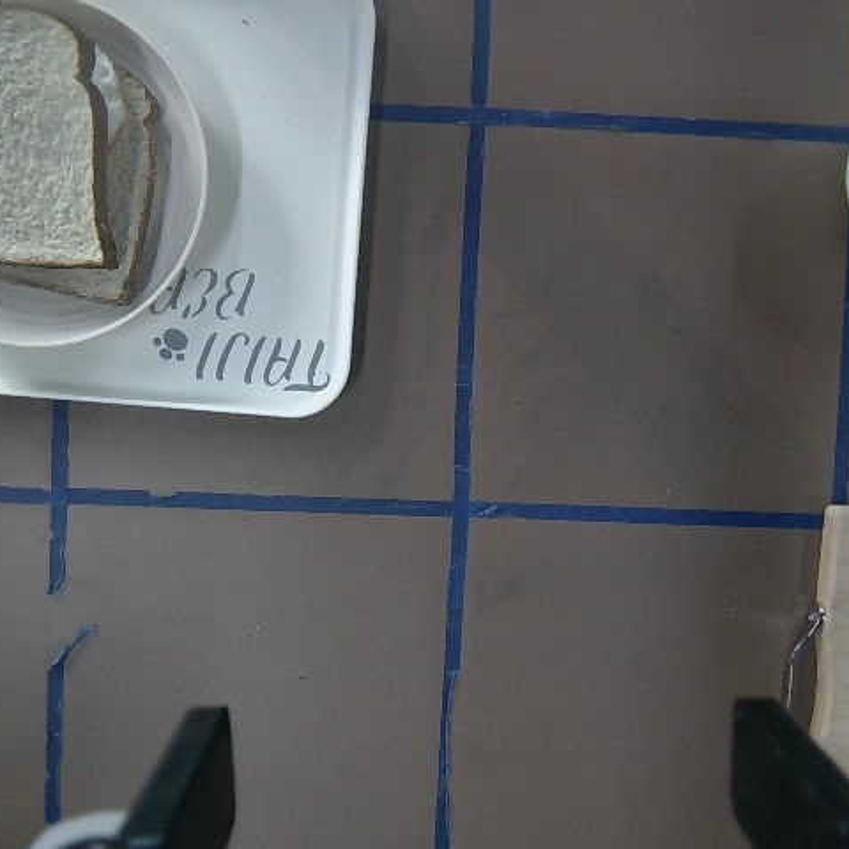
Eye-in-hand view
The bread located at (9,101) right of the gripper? no
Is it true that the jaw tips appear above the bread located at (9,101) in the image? no
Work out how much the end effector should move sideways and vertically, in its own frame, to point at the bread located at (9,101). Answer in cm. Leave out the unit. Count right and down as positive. (-22.8, -20.3)
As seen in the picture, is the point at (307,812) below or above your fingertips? below
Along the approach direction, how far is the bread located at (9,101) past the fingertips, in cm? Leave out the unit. 29.2
